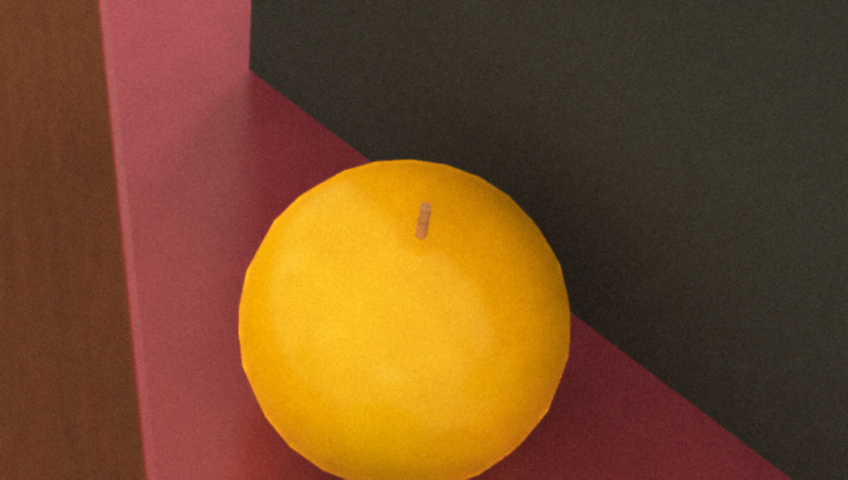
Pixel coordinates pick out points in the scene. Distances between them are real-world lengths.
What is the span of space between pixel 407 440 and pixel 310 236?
0.05 metres

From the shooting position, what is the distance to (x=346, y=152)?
46.2 cm

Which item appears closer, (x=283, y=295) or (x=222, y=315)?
(x=283, y=295)

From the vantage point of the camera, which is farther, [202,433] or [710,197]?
[202,433]

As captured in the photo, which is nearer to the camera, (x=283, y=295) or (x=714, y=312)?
(x=283, y=295)

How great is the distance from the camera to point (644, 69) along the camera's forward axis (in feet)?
1.19

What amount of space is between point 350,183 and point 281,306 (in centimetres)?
3.3

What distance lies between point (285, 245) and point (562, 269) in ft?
0.30

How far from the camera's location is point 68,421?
1426 mm

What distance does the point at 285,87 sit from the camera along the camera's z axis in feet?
1.54

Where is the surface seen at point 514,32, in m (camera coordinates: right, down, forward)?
(0.021, -0.048, 0.385)

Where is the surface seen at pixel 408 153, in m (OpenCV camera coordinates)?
(-0.004, -0.023, 0.446)

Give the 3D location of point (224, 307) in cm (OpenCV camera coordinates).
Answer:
(-5.2, 1.8, 42.7)

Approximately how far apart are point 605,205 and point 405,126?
2.60 inches

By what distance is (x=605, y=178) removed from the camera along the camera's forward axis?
1.293 ft

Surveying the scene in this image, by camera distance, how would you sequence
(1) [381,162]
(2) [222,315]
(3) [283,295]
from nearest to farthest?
(3) [283,295]
(1) [381,162]
(2) [222,315]

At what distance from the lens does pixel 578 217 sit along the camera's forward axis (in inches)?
16.17

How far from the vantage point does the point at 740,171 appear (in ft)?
1.18

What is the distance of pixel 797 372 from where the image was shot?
38.9cm

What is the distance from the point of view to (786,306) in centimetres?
37.7

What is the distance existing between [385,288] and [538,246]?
0.04 meters

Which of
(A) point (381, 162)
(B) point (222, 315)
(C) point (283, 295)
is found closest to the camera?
(C) point (283, 295)

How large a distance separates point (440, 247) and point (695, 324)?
8.1 centimetres
